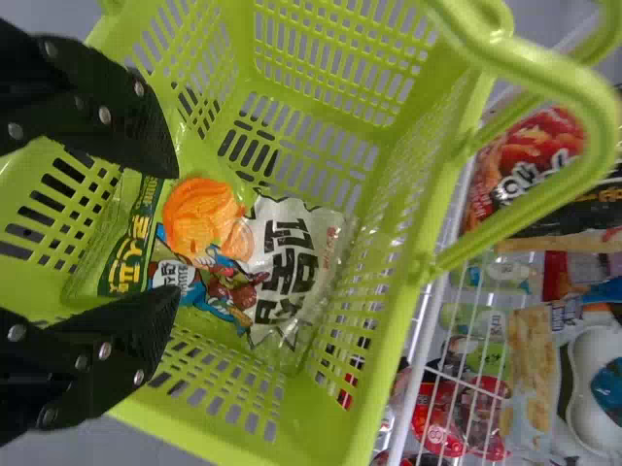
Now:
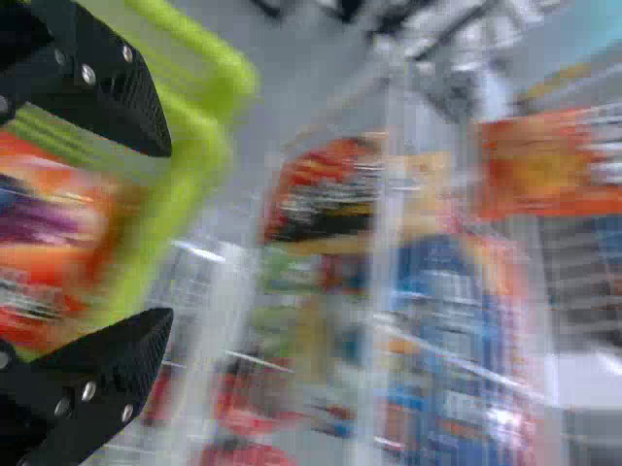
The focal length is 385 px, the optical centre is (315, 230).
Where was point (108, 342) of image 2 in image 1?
on the gripper
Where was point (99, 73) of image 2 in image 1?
on the gripper
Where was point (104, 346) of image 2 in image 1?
on the gripper
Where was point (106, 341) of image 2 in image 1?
on the gripper
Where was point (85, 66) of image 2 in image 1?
on the gripper
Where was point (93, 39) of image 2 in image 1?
on the gripper
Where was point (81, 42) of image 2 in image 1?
on the gripper
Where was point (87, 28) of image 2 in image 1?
on the gripper
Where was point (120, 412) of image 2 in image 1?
on the gripper
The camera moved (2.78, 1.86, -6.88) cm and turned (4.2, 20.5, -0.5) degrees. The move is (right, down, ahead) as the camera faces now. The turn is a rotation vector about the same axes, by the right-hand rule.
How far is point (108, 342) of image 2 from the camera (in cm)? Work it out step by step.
Match in image 1: it moves with the camera, so can't triangulate
Depth by eye ≈ 13.3 cm
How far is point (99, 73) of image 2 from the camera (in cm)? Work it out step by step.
Match in image 1: it moves with the camera, so can't triangulate
Depth by eye ≈ 11.2 cm
